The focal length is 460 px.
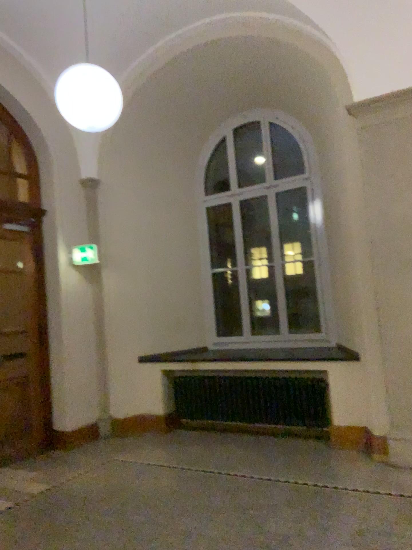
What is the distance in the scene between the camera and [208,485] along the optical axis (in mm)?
3771

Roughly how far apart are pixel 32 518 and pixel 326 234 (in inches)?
147

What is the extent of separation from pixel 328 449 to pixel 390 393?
970 millimetres

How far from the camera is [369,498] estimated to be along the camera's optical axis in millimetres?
3354

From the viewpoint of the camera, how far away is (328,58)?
4.36 m

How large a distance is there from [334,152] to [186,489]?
3.35 metres

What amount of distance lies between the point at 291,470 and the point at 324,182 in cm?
278

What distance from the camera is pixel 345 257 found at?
457cm

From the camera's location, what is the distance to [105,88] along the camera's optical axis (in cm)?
350

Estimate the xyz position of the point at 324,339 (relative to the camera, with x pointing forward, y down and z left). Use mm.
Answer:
(4961, 759, -1283)

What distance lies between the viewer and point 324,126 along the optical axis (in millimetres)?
4559

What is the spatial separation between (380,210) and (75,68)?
109 inches

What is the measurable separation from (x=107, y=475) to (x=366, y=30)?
15.2 ft

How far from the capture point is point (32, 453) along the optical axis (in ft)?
16.0

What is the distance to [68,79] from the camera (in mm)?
3381

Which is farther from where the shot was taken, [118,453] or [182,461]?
[118,453]

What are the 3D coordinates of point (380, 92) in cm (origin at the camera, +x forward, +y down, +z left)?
(416, -159, -158)

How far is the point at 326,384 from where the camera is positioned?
15.8ft

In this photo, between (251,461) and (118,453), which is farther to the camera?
(118,453)

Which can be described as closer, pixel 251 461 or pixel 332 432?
pixel 251 461

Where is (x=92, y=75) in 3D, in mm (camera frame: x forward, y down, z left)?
(3449, -1451, 846)
